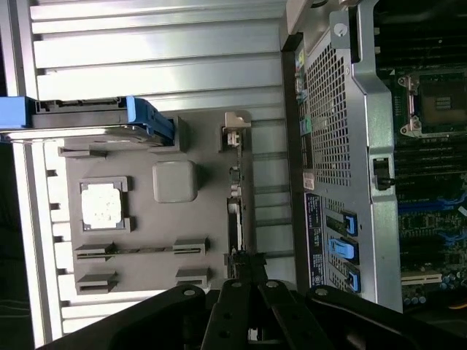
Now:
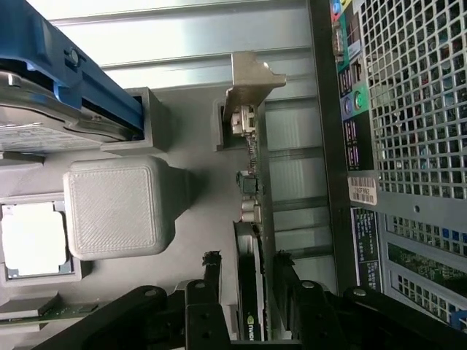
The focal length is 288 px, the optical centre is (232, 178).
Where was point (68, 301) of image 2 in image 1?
[120, 247]
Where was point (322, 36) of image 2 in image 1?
[289, 80]
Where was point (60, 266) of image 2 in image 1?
[116, 223]
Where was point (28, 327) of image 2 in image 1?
[98, 259]
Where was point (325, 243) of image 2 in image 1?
[288, 215]
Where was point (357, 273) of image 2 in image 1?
[307, 235]
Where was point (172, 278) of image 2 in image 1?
[187, 235]
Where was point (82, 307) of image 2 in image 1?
[130, 250]
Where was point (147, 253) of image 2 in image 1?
[186, 200]
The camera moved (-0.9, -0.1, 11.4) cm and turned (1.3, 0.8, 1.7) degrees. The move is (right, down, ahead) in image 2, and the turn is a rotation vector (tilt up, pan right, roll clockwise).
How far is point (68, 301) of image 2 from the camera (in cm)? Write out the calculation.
Match in image 1: (120, 247)
Lens distortion: small
Corrected for the turn = (120, 247) rotated by (-1.3, -0.8, -1.7) degrees = (117, 258)
Parallax in x = 117 - 68 = 49 px
Pixels from centre = 117 - 232 = -115 px
Depth = (focal length × move right - pixels from centre × move ahead) / parallax = (288 × (-0.9) - (-115) × 11.4) / 49 = (-259.2 - (-1311)) / 49 = 1051.8 / 49 = 21.5 cm
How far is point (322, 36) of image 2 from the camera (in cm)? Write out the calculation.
Match in image 1: (289, 80)
Lens distortion: small
Corrected for the turn = (289, 80) rotated by (-1.3, -0.8, -1.7) degrees = (282, 86)
Parallax in y = 86 - 36 = 50 px
Pixels from centre = 86 - 178 = -92 px
Depth = (focal length × move down - pixels from centre × move ahead) / parallax = (288 × (-0.1) - (-92) × 11.4) / 50 = (-28.8 - (-1048.8)) / 50 = 1020 / 50 = 20.4 cm
